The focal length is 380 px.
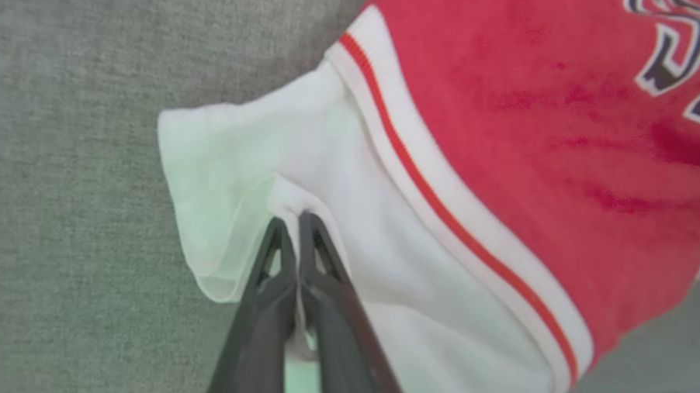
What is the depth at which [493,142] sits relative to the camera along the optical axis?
13.6cm

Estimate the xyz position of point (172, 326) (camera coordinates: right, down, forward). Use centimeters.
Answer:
(-5.4, 4.0, 11.3)

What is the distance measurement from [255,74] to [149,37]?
2.8cm

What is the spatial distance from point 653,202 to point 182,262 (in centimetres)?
18.7

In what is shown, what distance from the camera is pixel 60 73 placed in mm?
84

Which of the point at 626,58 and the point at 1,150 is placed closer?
the point at 1,150

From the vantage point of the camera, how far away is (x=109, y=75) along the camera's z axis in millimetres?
88

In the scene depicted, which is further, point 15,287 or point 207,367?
point 207,367

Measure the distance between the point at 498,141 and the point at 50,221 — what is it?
140mm

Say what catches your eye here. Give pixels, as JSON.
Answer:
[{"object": "white sleeve cloth", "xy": [240, 153]}]

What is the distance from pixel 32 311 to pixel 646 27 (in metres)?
0.222

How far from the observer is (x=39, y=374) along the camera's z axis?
10.4cm

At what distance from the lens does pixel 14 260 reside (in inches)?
3.62

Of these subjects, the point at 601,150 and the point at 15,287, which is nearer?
the point at 15,287

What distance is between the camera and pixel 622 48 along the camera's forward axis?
5.63 inches

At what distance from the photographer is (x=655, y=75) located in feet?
0.492

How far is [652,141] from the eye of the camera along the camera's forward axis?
163 millimetres

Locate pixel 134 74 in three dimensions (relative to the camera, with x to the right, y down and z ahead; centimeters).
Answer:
(-5.5, -3.1, 8.9)
